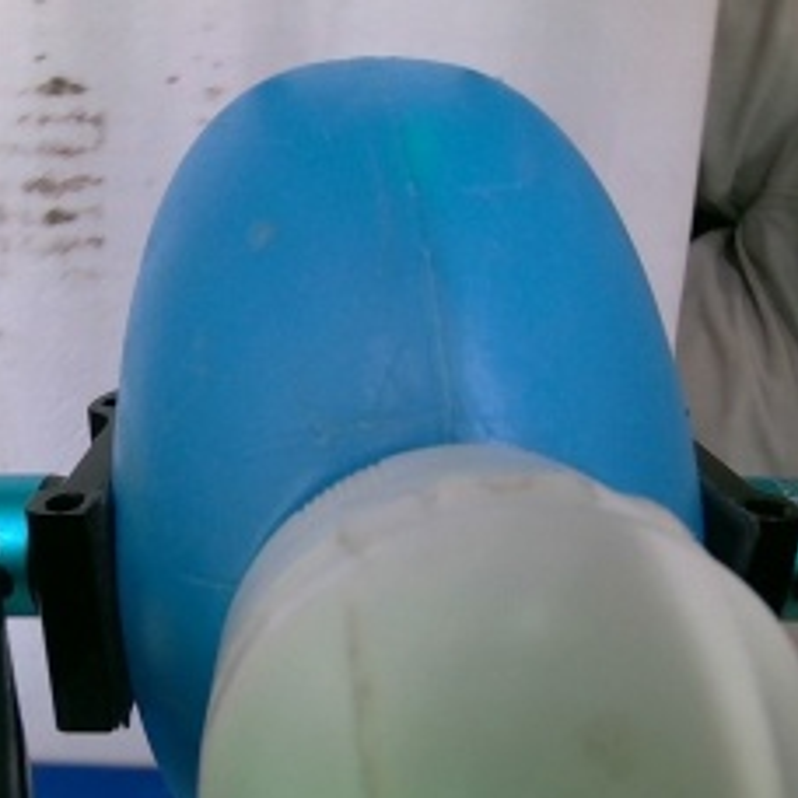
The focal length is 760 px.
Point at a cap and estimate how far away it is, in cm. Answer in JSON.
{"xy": [495, 666], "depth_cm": 5.8}
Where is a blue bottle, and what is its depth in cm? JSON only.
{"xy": [411, 299], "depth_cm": 8.5}
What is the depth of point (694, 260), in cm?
46.7
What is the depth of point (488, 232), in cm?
9.0
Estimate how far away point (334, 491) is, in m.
0.074
